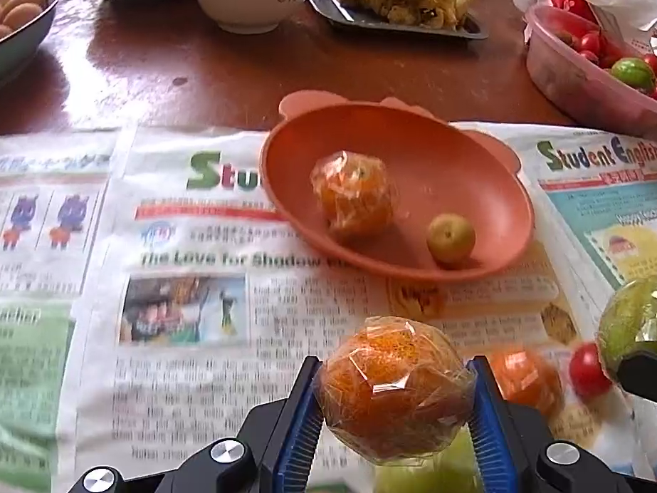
Q1. With a dark bar growing down from the image's top, would the wrapped orange seen at (395, 397) stay uncovered longer than the small yellow fruit seen at (450, 239)?
A1. Yes.

Q2. With equal real widths, which would appear narrower in the image: the small yellow fruit seen at (450, 239) or the wrapped orange seen at (395, 397)?
A2. The small yellow fruit.

